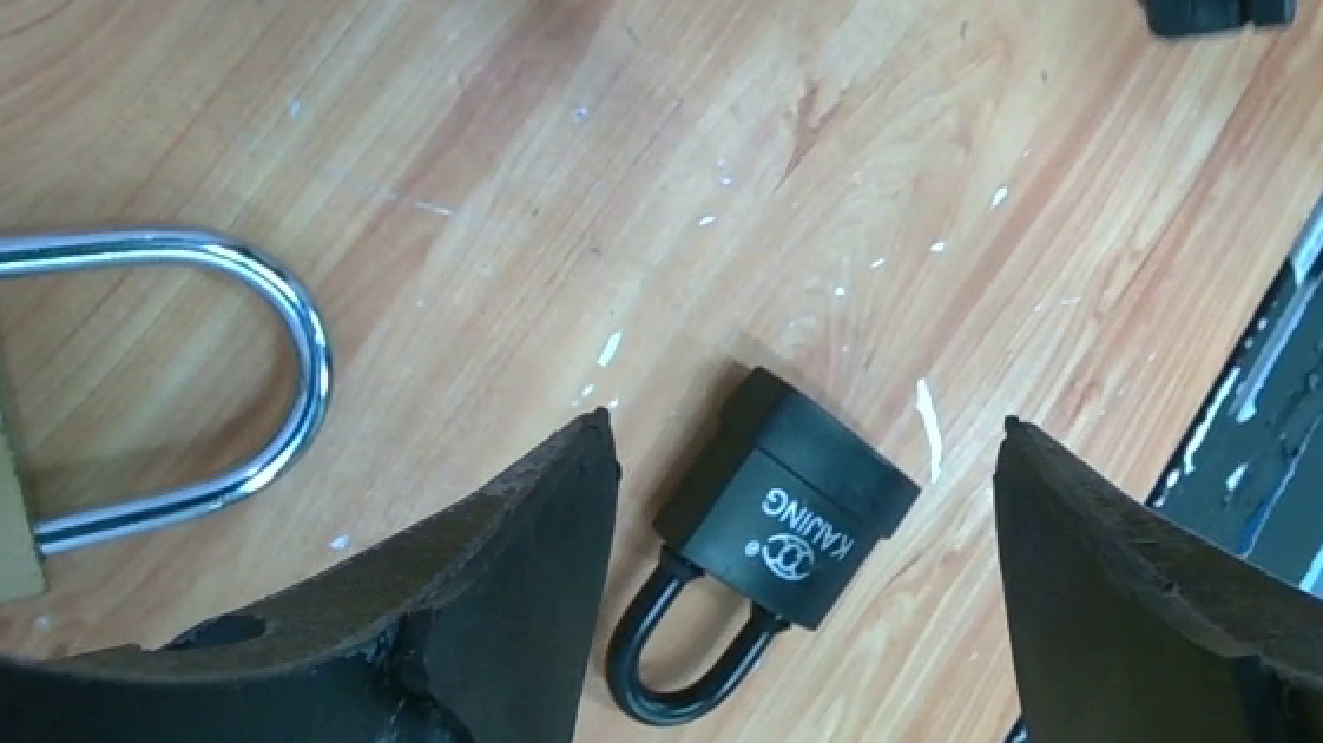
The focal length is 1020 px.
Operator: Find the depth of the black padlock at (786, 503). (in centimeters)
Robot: 24.5
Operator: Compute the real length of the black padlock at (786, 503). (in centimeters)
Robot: 8.6
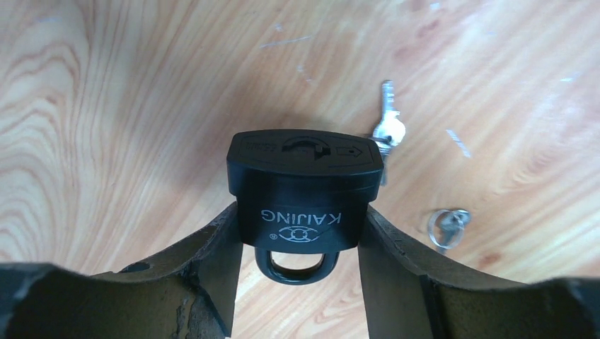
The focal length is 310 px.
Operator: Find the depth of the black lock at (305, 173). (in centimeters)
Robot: 10.7
